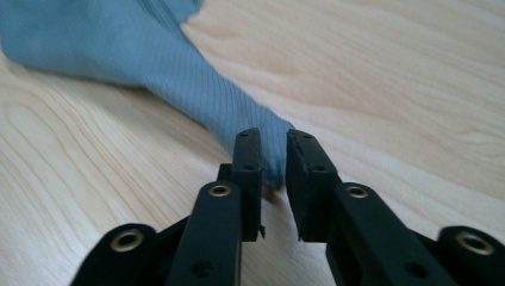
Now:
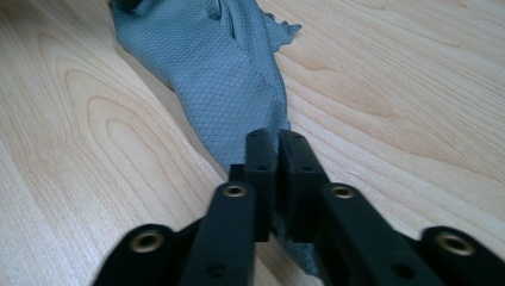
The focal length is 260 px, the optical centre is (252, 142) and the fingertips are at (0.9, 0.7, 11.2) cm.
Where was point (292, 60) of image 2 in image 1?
[200, 29]
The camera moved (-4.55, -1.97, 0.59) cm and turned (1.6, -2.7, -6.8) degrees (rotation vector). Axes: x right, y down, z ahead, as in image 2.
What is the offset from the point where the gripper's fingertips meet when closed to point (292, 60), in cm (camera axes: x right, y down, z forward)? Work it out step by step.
Same point in image 1: (200, 29)
Lens distortion: small
Corrected for the turn = (200, 29) rotated by (-1.6, 2.7, 6.8) degrees = (226, 34)
Shift in x = 226 - 292 = -66 px
Pixels from centre = 226 - 252 = -26 px
Depth = (focal length * move right - pixels from centre * move ahead) / shift = (260 * (-4.55) - (-26) * 0.59) / (-66) = (-1183 - (-15.34)) / (-66) = -1167.66 / (-66) = 17.7 cm
Right of the camera = (x - centre x) * depth / focal length = (292 - 252) * 17.7 / 260 = 2.7 cm
Down from the camera = (y - centre y) * depth / focal length = (60 - 142) * 17.7 / 260 = -5.6 cm
From the fingertips = (right, down, depth) - fingertips = (2.7, -5.6, 17.7) - (0.9, 0.7, 11.2) = (1.8, -6.3, 6.5) cm
Between the fingers? no
